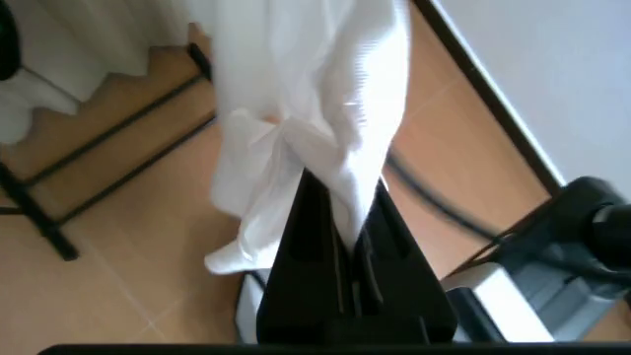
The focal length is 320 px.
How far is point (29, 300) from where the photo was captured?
3.275 feet

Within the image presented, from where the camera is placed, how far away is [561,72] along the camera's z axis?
1.145 meters

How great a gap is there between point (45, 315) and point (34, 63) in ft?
2.479

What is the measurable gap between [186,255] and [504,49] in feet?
4.704

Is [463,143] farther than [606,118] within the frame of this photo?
Yes

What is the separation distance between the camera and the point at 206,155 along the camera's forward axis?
3.872ft

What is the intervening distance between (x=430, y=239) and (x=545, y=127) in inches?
26.24

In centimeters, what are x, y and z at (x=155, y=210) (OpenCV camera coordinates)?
(-54.0, 11.9, 111.6)

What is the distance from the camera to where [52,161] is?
106.2 cm

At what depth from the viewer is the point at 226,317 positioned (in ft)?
3.641

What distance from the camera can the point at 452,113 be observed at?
145.4cm

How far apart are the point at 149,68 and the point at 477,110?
1.400 m

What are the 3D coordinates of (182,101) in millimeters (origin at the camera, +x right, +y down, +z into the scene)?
(-470, -276, 1184)

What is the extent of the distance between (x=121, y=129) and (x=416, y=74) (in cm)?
121.1

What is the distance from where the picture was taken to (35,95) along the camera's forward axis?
0.908 metres

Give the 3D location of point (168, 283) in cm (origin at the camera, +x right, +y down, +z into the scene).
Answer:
(-48.4, 36.4, 108.8)

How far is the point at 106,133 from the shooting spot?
1107 millimetres

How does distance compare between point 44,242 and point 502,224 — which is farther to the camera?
point 502,224

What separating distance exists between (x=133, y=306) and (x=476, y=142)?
1514mm

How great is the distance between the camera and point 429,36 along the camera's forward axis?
1.483 metres

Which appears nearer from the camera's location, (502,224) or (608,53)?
(608,53)
